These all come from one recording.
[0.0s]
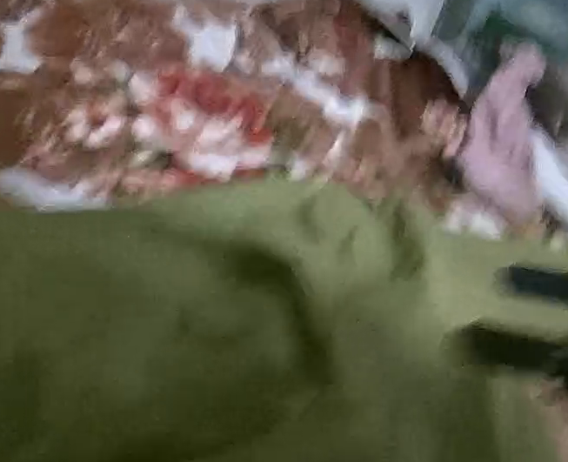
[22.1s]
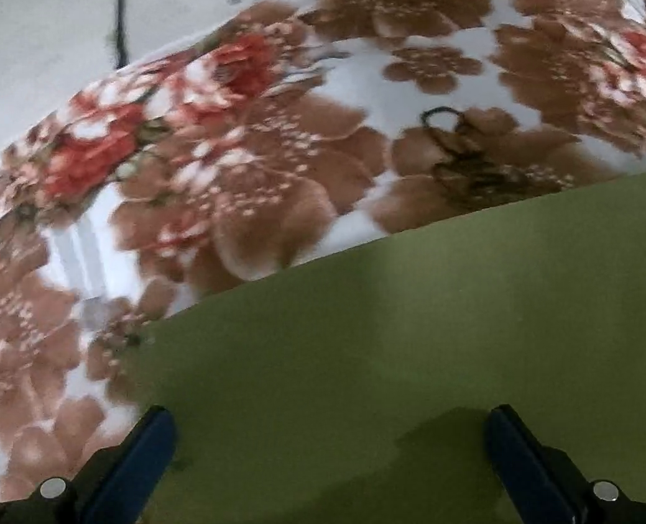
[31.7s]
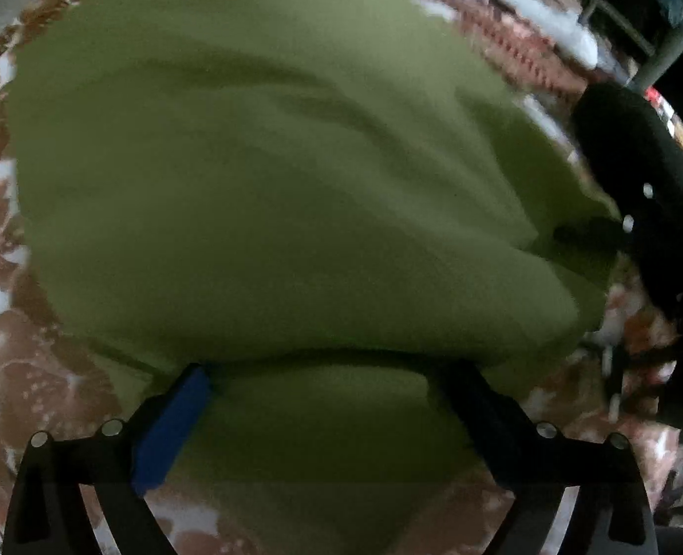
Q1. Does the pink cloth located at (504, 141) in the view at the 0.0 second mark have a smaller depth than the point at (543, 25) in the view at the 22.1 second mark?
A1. no

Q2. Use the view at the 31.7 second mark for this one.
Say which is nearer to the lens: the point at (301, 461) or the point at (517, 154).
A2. the point at (301, 461)

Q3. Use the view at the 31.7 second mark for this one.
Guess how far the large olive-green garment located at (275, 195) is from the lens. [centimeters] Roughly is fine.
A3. 11 cm

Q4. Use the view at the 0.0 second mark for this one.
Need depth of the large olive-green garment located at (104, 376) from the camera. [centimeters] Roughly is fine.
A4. 27 cm

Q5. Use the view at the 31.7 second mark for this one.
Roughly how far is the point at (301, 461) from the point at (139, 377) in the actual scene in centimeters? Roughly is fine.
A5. 8 cm

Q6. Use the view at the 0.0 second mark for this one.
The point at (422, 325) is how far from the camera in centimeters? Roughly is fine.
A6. 49 cm

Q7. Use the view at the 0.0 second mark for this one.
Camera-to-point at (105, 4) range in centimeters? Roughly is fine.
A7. 61 cm

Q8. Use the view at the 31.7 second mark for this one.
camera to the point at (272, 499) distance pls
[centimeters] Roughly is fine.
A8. 12 cm

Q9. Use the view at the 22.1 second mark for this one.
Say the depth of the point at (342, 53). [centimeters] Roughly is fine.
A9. 32 cm

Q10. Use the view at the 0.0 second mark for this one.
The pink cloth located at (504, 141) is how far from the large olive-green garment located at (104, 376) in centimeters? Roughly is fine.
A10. 91 cm

